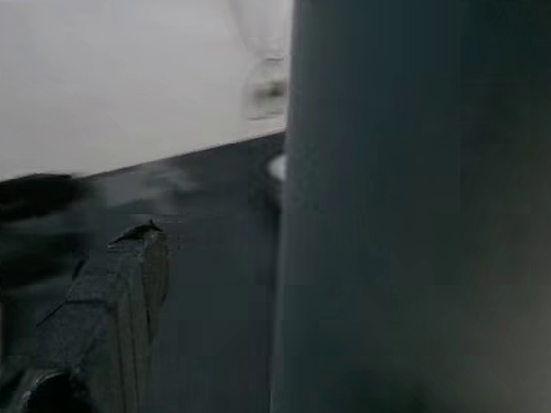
The point at (x=351, y=69) appears at a camera distance of 0.057 metres.
In this image, the depth of the point at (x=108, y=276) is roughly 0.077 metres.
Relative to the camera, the point at (x=364, y=30) sits at a depth of 0.054 metres.
The estimated distance from the point at (x=130, y=377) to the point at (x=533, y=244) is 0.062 metres.
The additional distance from the camera to the point at (x=135, y=207), beyond the point at (x=130, y=377), is 0.345 metres.
Relative to the camera, the point at (x=533, y=244) sits at a depth of 0.055 metres.
In camera coordinates, the point at (x=112, y=303) has a depth of 0.070 metres.
